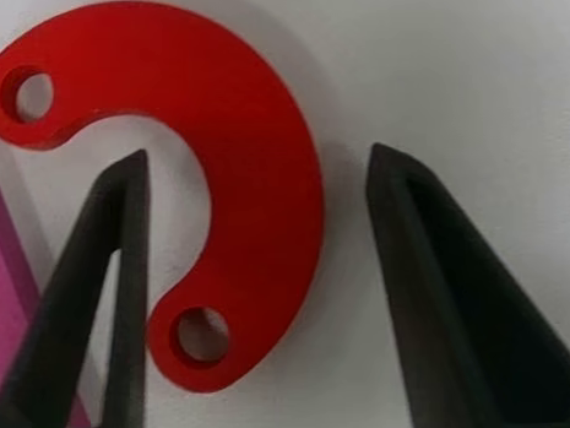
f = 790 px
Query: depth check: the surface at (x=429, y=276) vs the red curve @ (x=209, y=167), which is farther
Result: the red curve @ (x=209, y=167)
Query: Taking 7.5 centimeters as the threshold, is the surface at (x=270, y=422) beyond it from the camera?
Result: yes
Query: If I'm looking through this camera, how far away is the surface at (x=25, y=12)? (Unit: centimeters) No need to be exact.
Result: 13 centimeters
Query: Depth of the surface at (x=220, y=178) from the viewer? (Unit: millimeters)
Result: 123 millimeters
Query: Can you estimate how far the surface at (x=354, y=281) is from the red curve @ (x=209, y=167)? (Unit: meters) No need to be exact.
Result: 0.03 meters
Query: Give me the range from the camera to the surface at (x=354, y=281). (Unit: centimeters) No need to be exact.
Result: 12 centimeters
